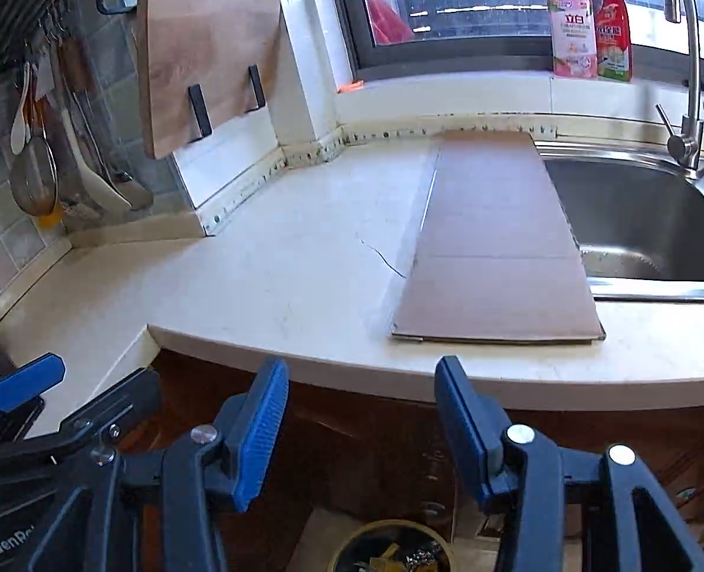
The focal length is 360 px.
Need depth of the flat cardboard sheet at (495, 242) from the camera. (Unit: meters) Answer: About 0.335 meters
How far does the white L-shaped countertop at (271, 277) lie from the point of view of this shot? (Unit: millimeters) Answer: About 386 millimeters
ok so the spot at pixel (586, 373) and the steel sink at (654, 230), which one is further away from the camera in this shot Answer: The steel sink at (654, 230)
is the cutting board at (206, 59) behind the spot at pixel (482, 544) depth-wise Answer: No
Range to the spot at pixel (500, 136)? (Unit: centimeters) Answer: About 57.1 centimeters
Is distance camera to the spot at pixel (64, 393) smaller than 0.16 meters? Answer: No
